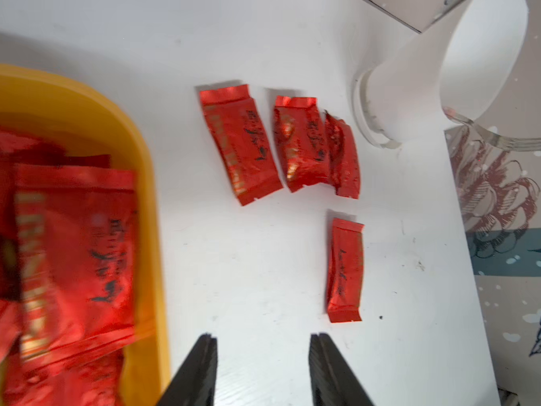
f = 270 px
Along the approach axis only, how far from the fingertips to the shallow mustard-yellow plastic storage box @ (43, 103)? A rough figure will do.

approx. 9 cm

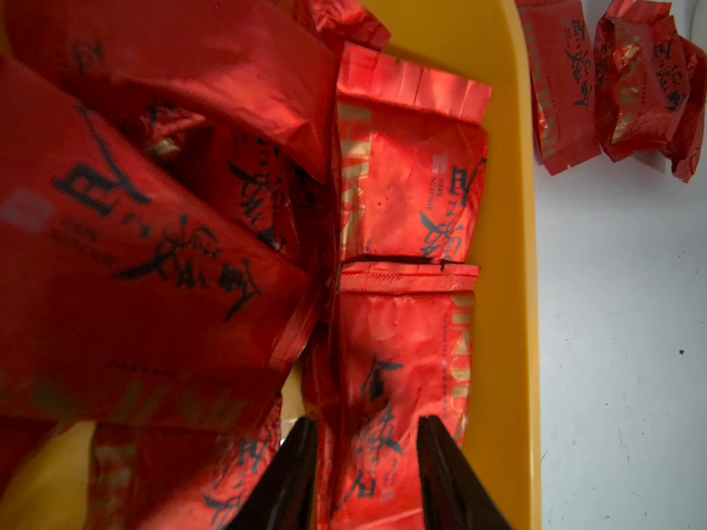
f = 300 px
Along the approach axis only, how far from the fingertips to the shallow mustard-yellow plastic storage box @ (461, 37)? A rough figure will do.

approx. 6 cm

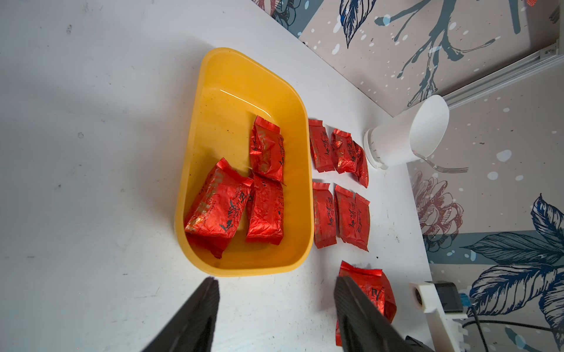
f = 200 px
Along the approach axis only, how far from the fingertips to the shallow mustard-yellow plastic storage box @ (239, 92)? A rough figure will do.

approx. 26 cm

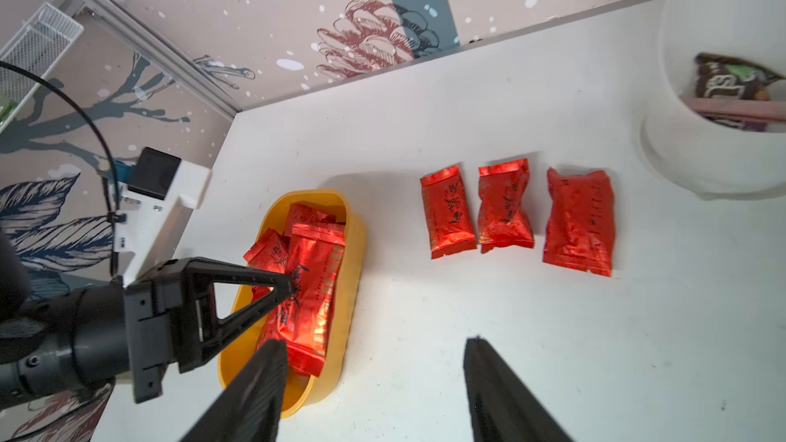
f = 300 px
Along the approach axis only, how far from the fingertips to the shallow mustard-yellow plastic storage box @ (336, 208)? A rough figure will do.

approx. 30 cm

